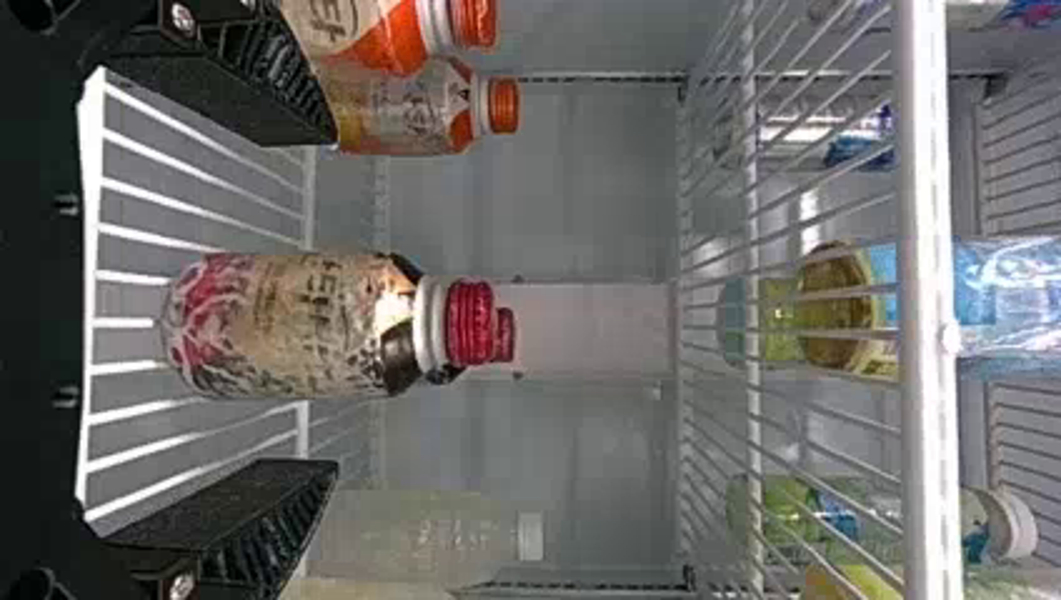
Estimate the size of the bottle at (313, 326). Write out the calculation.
Physical span: about 19.6 cm
Edge pixels: (163, 326), (514, 326)
Span in the image = 514 - 163 = 351 px
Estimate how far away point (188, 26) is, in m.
0.114
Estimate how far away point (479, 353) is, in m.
0.234
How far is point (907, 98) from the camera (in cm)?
17.3
